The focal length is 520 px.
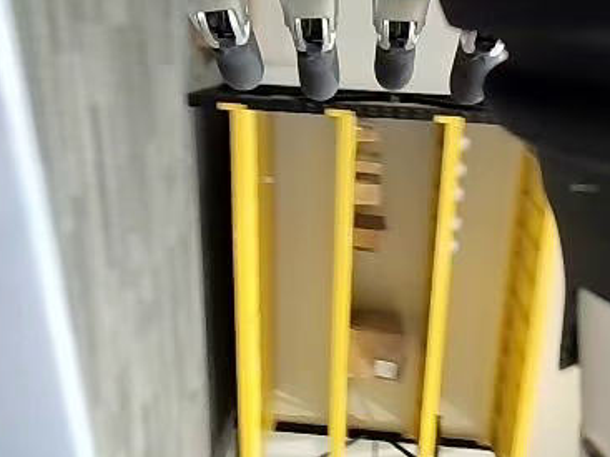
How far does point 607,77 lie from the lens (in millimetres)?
52

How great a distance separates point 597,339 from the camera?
0.220ft

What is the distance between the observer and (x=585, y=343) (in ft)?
0.230

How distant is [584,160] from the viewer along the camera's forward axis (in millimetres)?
56

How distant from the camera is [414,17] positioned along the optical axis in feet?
0.505

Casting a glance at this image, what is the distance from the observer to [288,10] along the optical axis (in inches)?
6.23

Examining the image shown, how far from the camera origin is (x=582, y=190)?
0.059m
